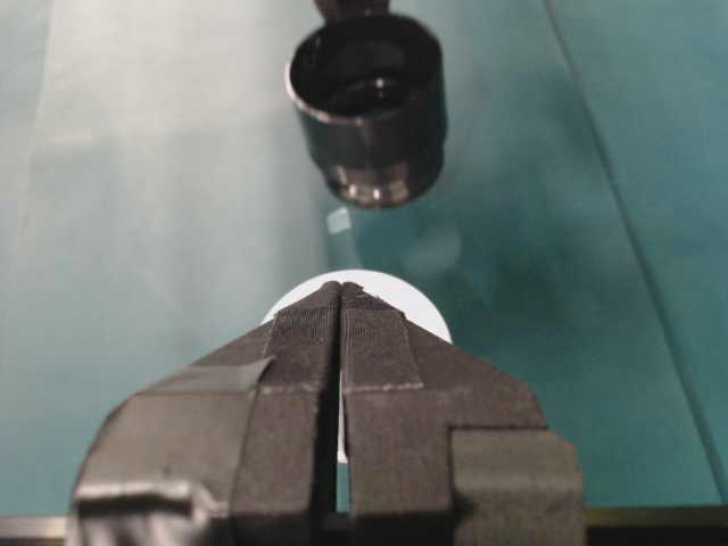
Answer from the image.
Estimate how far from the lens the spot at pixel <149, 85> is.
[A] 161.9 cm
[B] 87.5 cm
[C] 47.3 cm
C
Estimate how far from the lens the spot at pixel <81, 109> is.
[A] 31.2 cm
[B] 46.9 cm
B
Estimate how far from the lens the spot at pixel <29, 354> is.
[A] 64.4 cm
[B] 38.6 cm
B
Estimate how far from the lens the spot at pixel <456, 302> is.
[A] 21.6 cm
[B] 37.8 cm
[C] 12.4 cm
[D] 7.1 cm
B
